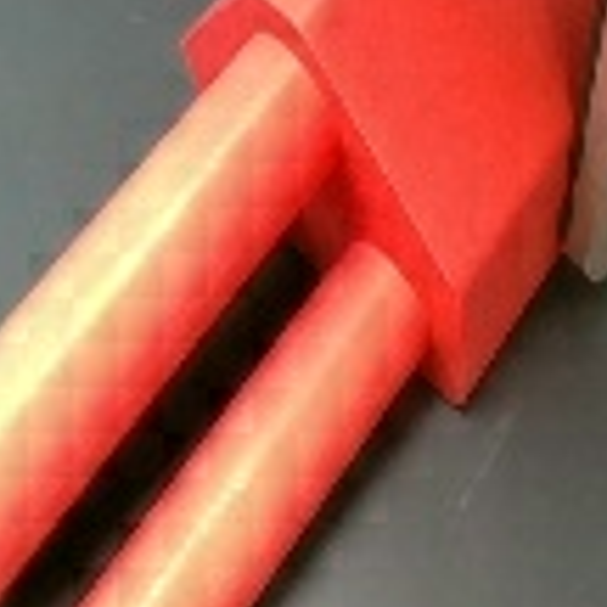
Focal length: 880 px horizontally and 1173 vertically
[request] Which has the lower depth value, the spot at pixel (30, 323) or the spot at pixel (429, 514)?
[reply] spot at pixel (30, 323)
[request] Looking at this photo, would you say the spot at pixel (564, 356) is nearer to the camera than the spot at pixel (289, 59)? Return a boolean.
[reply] False
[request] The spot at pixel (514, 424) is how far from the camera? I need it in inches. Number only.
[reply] 5.2
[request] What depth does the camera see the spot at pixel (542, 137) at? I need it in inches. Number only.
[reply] 4.8
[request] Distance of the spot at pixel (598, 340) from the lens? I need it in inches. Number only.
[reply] 5.3
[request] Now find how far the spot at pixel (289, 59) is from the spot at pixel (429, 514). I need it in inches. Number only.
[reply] 2.1
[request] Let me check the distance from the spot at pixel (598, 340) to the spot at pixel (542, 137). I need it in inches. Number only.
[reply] 1.1
